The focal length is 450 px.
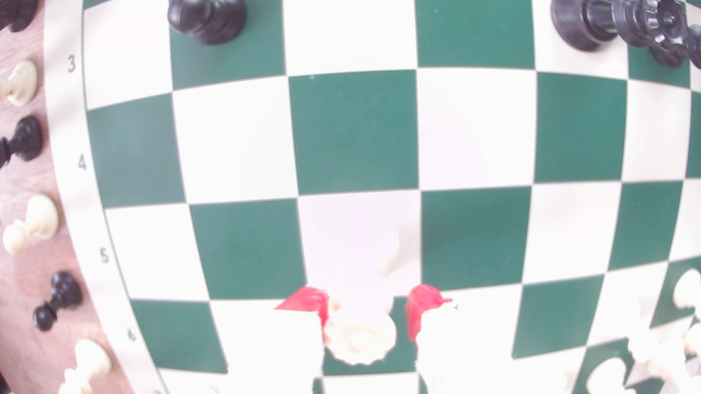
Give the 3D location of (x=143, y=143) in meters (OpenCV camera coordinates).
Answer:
(-0.072, -0.020, 0.128)

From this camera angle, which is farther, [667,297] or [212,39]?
[667,297]

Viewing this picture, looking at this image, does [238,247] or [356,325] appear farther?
[238,247]

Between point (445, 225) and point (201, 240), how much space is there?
0.262 ft

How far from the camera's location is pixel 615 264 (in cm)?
15.0

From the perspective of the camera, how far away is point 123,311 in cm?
15.2

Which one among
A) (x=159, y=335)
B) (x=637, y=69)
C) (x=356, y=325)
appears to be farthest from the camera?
(x=159, y=335)

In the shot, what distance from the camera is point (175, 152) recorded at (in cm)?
12.9

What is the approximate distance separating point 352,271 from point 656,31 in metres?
0.12

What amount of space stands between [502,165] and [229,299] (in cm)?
10.2

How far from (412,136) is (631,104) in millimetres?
80

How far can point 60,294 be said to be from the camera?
0.14 meters

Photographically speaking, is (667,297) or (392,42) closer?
(392,42)

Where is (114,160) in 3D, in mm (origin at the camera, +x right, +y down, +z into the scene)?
(-86, -16, 129)

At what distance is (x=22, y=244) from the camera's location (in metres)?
0.12

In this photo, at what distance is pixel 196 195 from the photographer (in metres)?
0.14

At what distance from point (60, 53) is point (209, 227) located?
0.291 ft

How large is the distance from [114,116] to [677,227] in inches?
8.62

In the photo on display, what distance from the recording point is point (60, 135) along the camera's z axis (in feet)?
0.41

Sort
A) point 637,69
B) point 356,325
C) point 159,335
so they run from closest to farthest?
1. point 356,325
2. point 637,69
3. point 159,335

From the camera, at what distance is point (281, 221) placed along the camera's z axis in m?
0.14

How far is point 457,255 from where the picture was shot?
146 mm

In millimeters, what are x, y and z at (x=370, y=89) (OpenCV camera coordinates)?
(1, -33, 125)
